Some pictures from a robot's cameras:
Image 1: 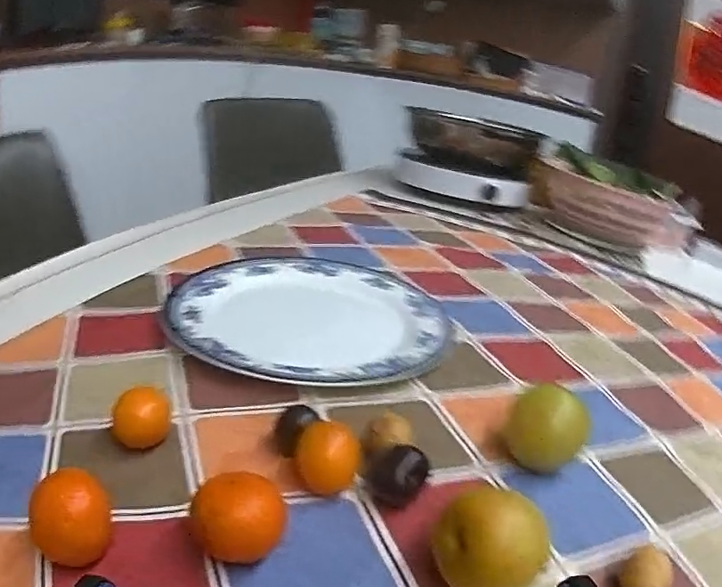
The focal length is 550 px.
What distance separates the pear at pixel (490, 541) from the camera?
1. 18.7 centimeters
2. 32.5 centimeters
1. 18.7 centimeters
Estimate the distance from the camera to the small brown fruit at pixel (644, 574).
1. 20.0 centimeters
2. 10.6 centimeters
1. 20.0 centimeters
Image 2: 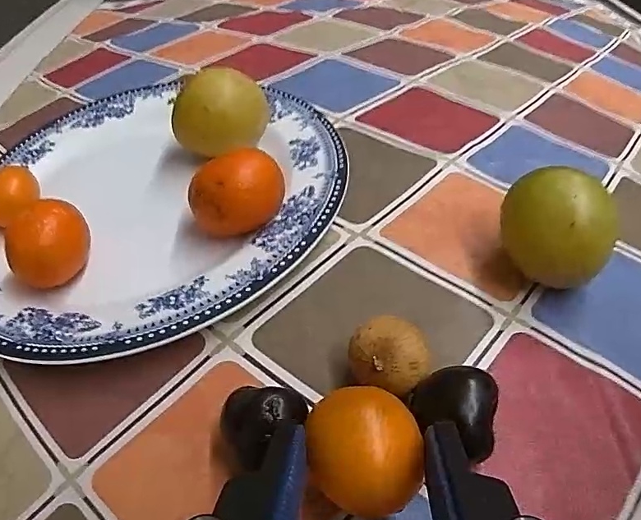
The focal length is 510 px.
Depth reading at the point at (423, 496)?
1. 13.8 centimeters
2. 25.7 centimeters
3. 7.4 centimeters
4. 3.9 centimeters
1. 13.8 centimeters
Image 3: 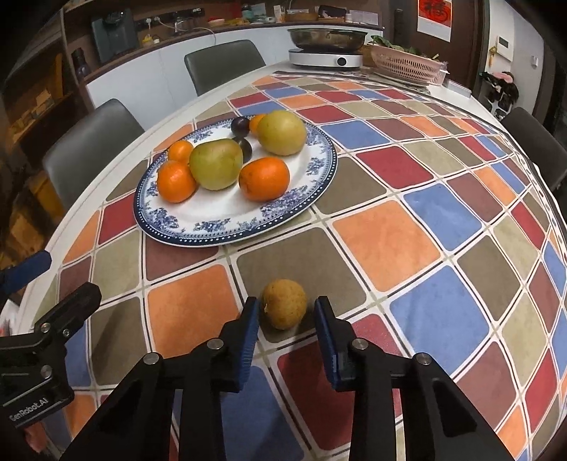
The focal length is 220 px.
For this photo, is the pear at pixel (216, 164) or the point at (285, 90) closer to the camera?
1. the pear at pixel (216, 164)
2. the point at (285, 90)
1. the pear at pixel (216, 164)
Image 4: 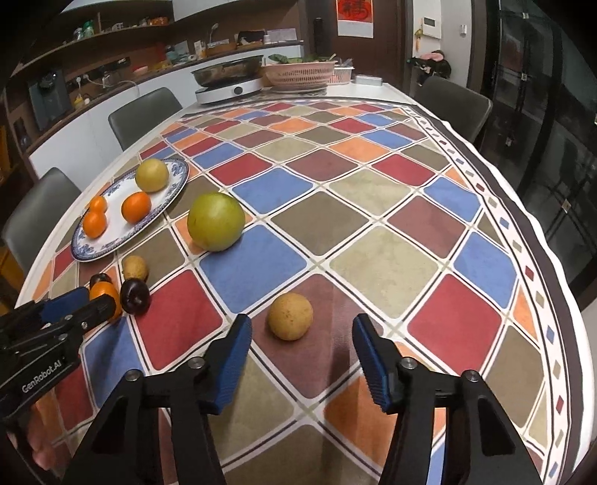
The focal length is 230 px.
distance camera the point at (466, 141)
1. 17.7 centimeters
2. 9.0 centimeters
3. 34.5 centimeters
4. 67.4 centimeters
3. 34.5 centimeters
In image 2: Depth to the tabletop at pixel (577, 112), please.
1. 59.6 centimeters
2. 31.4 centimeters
2. 31.4 centimeters
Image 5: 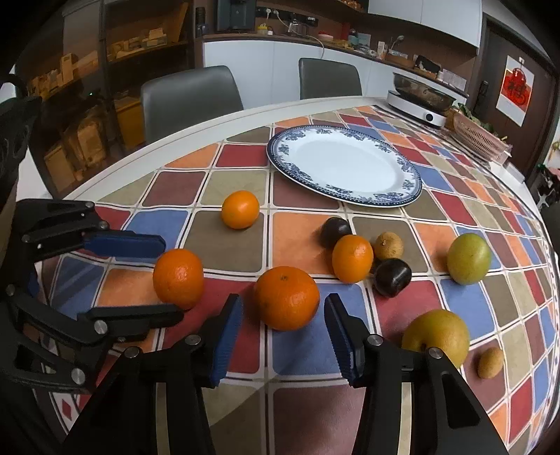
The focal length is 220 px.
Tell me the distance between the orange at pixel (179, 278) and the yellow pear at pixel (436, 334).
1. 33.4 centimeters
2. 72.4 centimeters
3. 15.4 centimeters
3. 15.4 centimeters
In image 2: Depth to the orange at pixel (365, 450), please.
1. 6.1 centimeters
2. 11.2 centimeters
2. 11.2 centimeters
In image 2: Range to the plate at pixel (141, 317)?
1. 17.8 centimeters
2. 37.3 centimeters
1. 17.8 centimeters
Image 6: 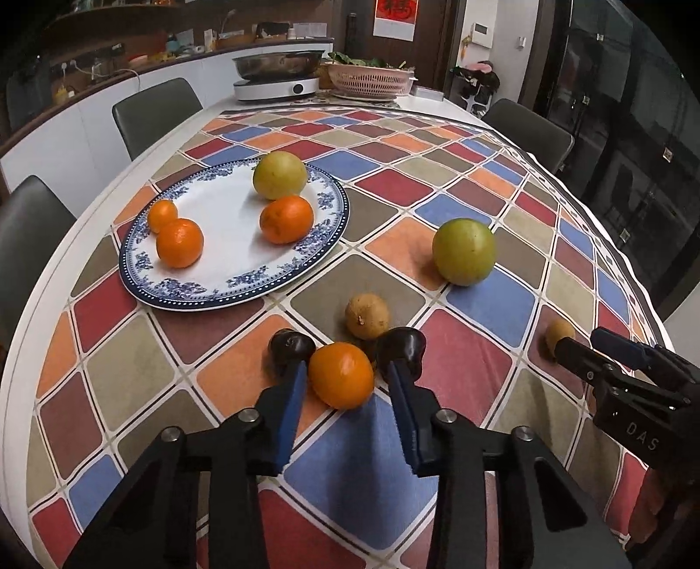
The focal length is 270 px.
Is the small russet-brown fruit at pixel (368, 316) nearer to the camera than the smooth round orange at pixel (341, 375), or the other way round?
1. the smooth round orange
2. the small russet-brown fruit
1. the smooth round orange
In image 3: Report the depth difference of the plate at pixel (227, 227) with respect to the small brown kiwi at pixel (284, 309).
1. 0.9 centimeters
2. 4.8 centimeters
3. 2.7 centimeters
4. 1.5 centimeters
2. 4.8 centimeters
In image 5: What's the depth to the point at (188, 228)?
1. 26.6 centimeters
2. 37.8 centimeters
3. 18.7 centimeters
3. 18.7 centimeters
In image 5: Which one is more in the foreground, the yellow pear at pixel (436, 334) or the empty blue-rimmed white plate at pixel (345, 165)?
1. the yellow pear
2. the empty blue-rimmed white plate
1. the yellow pear
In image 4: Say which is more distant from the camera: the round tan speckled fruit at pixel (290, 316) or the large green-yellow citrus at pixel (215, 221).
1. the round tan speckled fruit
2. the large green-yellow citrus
2. the large green-yellow citrus
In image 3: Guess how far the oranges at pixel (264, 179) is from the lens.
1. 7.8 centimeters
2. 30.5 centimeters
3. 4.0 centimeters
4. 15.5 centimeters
4. 15.5 centimeters
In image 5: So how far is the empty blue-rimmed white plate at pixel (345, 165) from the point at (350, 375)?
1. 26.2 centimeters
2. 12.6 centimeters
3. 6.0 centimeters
1. 26.2 centimeters
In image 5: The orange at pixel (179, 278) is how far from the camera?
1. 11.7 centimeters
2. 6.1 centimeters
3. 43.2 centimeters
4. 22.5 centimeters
1. 11.7 centimeters
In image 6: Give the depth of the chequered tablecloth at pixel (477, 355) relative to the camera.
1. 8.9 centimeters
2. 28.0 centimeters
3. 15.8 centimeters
3. 15.8 centimeters
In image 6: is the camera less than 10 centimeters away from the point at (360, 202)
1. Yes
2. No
2. No
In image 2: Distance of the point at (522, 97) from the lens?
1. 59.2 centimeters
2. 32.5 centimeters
2. 32.5 centimeters
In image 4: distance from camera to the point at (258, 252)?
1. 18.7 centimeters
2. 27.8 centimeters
1. 18.7 centimeters
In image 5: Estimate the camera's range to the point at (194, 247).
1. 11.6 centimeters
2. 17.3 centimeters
2. 17.3 centimeters
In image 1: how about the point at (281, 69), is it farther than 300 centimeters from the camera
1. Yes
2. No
2. No
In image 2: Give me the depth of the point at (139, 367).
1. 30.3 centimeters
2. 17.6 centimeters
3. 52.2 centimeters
2. 17.6 centimeters
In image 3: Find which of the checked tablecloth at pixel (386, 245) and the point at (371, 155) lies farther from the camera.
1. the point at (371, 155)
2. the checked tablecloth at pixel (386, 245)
1. the point at (371, 155)
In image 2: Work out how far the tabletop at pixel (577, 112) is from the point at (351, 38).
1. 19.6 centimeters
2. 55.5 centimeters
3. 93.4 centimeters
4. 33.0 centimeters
1. 19.6 centimeters
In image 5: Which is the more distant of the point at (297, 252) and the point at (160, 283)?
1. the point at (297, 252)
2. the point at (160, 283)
1. the point at (297, 252)
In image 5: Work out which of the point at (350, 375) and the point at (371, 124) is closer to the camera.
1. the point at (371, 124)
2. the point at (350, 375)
2. the point at (350, 375)
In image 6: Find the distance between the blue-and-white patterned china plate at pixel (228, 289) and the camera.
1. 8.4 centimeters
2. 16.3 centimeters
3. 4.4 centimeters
2. 16.3 centimeters
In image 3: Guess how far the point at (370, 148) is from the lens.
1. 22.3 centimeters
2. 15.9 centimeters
1. 22.3 centimeters
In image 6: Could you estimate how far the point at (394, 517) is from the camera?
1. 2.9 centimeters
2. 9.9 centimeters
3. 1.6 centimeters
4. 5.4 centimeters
2. 9.9 centimeters
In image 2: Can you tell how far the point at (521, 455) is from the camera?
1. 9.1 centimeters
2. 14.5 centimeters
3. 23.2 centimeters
2. 14.5 centimeters
